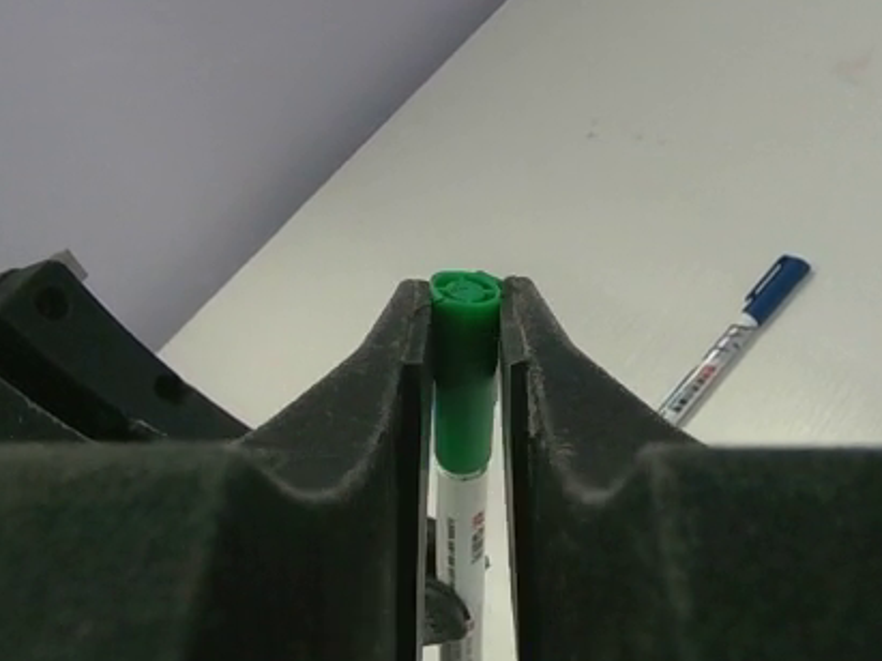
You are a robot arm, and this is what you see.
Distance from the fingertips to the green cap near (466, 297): 0.015 meters.
